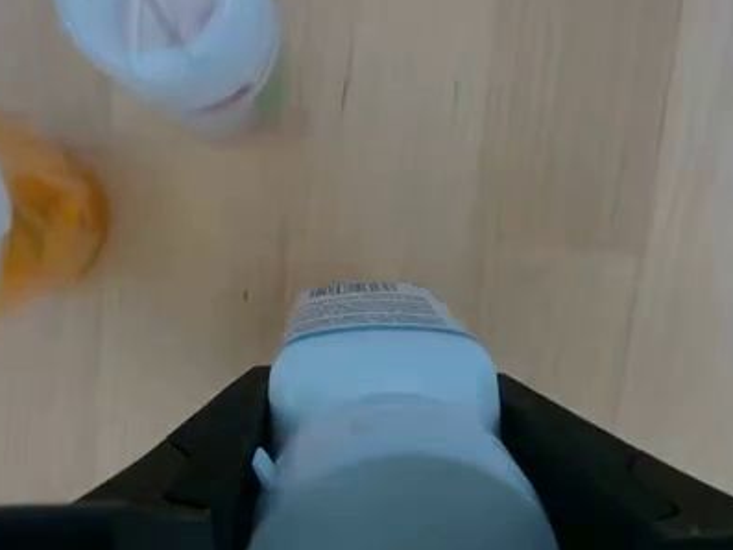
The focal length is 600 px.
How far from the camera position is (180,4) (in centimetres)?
9.2

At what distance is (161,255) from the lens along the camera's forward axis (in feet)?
0.501

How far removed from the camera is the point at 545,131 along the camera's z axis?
158 mm

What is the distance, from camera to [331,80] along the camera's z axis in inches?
6.00

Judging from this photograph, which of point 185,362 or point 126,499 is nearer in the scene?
point 126,499

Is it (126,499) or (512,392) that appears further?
(512,392)

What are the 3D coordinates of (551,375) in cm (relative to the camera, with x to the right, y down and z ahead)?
(5.0, 2.8, 16.4)

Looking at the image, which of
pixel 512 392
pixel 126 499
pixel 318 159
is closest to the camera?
pixel 126 499

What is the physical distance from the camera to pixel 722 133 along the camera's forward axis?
0.532ft

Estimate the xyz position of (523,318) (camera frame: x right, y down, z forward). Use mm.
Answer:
(42, 12, 162)

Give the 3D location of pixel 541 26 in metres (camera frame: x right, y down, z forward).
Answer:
(0.044, -0.063, 0.156)

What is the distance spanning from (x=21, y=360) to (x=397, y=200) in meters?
0.108

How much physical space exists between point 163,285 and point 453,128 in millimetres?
85

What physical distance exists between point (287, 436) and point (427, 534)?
25 mm

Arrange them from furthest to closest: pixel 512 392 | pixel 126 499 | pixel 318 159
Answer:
pixel 318 159
pixel 512 392
pixel 126 499

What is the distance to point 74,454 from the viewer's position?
0.155m

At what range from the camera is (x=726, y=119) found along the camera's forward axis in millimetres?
162

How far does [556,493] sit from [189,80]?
0.267ft

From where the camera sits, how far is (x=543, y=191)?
0.160m

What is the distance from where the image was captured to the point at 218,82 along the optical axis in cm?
10.0

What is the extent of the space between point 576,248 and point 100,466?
0.462 feet

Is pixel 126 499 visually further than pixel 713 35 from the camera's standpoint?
No
